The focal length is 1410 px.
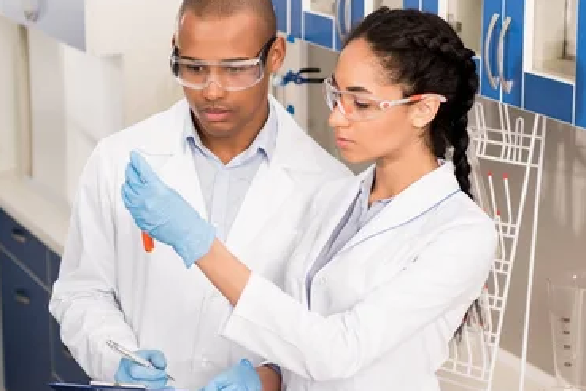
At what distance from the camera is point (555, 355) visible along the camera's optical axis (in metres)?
2.62

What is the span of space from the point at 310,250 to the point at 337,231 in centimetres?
5

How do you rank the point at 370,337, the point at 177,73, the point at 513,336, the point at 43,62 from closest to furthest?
1. the point at 370,337
2. the point at 177,73
3. the point at 513,336
4. the point at 43,62

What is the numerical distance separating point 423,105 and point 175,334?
648 mm

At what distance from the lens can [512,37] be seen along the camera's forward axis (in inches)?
86.6

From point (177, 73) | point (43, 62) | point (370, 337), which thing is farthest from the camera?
point (43, 62)

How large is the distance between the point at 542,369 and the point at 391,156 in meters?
1.08

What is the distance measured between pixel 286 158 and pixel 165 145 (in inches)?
7.8

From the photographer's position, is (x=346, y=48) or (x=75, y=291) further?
(x=75, y=291)

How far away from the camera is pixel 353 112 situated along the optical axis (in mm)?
1890

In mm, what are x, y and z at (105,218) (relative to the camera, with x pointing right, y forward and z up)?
(-309, 2320, -38)

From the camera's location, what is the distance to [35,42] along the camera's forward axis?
4222mm

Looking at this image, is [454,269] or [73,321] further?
[73,321]

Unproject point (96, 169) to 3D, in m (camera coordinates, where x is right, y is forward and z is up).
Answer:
(-0.32, 2.31, 0.04)

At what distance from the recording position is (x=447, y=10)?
237cm

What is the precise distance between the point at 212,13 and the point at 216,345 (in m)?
0.53

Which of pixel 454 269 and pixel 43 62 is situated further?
pixel 43 62

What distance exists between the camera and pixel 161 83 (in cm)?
343

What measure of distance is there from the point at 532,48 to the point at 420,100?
0.36 meters

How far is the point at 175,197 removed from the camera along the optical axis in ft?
6.19

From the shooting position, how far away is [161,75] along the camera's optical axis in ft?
11.2

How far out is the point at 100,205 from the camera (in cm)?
232

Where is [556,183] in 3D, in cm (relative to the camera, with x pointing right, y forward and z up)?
(51, 276, 2)
